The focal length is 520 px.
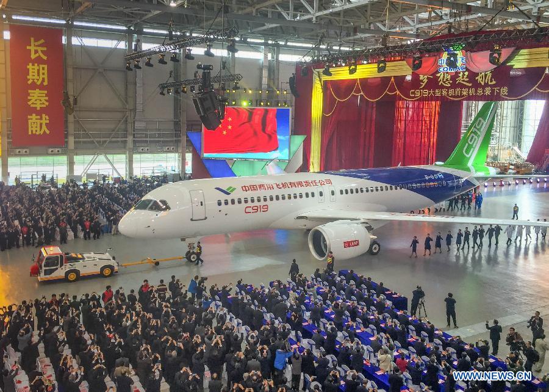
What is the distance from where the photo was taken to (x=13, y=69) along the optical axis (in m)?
33.6

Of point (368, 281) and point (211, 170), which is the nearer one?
point (368, 281)

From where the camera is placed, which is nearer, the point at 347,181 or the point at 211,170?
the point at 347,181

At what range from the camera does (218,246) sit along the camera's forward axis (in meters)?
24.3

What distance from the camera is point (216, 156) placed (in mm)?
40469

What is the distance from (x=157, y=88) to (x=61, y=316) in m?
30.9

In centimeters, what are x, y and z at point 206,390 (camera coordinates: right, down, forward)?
(-157, 449, 1198)

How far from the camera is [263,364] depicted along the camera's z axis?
1167 cm

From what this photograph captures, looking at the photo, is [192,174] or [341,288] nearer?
[341,288]

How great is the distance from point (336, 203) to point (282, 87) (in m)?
26.1

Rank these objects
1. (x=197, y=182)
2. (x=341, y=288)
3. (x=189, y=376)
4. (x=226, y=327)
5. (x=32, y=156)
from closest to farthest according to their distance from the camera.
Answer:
(x=189, y=376) < (x=226, y=327) < (x=341, y=288) < (x=197, y=182) < (x=32, y=156)

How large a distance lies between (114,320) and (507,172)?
45.0 metres

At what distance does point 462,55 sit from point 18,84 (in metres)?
27.4

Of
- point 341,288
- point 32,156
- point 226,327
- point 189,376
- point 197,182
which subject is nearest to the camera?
point 189,376

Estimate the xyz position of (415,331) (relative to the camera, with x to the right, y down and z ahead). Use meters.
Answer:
(3.56, 3.44, 13.14)

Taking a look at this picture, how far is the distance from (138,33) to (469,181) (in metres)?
26.4

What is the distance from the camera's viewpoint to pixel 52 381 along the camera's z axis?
35.3ft

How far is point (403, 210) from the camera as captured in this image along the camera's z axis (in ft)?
87.3

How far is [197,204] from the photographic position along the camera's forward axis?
67.5 feet

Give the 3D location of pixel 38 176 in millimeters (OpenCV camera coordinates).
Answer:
(-18277, -1537, 40188)

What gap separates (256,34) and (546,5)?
911 inches

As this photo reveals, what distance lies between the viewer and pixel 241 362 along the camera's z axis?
11344 mm

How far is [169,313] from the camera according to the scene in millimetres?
13820
